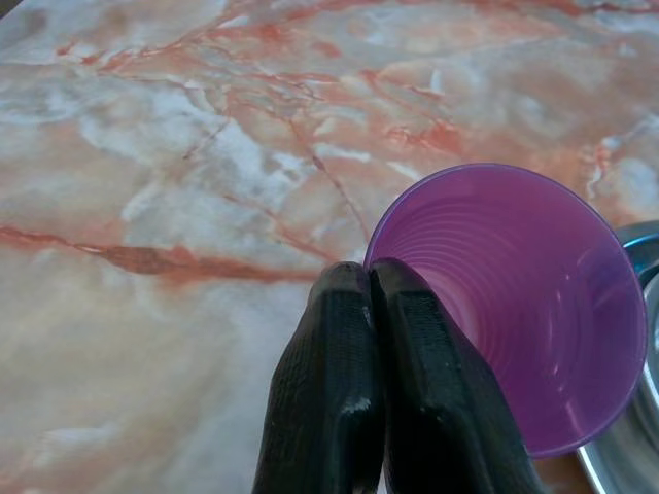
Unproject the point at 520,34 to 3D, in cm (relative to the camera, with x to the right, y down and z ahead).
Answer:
(16.9, -19.2, 37.8)

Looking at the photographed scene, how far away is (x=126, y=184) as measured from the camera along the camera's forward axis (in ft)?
0.80

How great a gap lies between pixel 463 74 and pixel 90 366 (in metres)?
0.32

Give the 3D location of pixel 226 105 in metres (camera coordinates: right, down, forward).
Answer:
(-0.074, -0.097, 0.290)

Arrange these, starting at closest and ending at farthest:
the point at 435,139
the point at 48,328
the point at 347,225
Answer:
the point at 48,328, the point at 347,225, the point at 435,139

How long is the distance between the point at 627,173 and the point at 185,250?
28.8 centimetres

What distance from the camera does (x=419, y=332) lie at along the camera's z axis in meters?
0.07

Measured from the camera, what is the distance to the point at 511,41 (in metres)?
0.37

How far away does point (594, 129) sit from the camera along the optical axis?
0.31 m

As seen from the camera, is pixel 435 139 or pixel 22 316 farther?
pixel 435 139

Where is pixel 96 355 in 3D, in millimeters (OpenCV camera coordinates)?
(-106, 48, 188)

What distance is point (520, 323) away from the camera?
0.509ft

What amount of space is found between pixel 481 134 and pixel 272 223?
0.16 m

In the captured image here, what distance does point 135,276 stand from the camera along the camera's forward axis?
0.21 metres

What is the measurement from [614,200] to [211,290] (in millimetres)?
252

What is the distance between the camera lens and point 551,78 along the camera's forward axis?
1.121 ft

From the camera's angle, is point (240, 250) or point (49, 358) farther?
point (240, 250)

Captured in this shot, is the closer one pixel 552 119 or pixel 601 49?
pixel 552 119

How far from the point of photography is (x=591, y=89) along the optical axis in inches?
13.30

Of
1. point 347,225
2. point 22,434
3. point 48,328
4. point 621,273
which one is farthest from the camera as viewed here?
point 347,225

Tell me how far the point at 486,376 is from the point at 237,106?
270 mm

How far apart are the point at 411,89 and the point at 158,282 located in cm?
22.7

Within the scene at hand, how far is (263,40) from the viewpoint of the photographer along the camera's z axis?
0.34 metres
